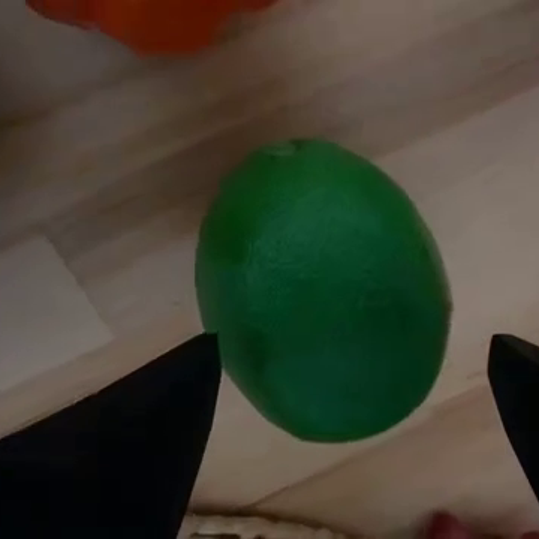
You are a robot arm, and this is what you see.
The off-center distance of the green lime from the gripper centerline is 1 cm to the left.
